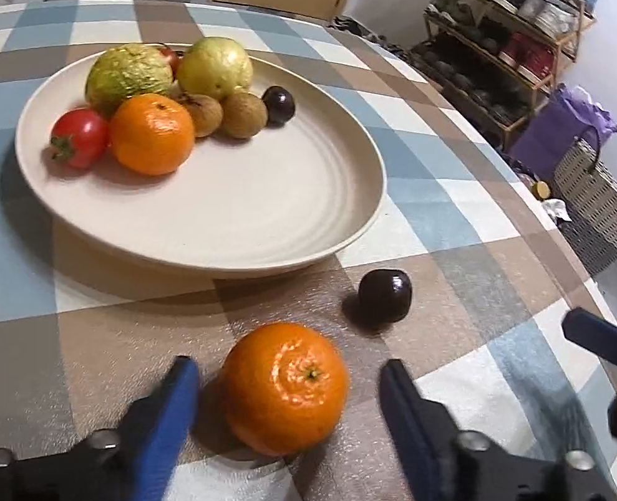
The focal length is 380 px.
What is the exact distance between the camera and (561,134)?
123.1 centimetres

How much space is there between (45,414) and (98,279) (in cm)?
6.5

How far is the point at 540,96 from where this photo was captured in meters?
1.466

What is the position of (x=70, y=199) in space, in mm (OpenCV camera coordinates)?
(-118, -27, 164)

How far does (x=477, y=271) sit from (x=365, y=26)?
289.3cm

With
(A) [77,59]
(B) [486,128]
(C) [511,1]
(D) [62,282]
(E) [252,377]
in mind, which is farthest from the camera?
(B) [486,128]

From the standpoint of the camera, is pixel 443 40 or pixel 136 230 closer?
pixel 136 230

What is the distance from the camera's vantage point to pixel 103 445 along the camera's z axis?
2.63 inches

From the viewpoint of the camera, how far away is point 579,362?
247 mm

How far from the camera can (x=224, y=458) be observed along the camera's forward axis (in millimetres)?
125

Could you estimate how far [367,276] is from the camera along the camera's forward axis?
189mm

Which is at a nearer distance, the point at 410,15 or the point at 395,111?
the point at 395,111

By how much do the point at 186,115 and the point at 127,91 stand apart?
0.040 metres

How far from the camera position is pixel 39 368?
11.5cm

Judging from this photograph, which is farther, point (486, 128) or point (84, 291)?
point (486, 128)

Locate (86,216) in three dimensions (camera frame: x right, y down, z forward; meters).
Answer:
(-0.106, -0.017, 0.163)

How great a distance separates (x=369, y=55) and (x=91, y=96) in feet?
1.311

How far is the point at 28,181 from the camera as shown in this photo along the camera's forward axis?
13.2 cm

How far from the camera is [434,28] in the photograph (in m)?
1.887

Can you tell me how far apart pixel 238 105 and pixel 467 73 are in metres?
1.866

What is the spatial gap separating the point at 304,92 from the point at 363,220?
5.46 inches

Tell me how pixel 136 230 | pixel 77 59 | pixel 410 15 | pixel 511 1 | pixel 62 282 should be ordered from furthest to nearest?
1. pixel 410 15
2. pixel 511 1
3. pixel 77 59
4. pixel 136 230
5. pixel 62 282

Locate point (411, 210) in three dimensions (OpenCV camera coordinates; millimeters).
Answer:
(73, -29, 267)
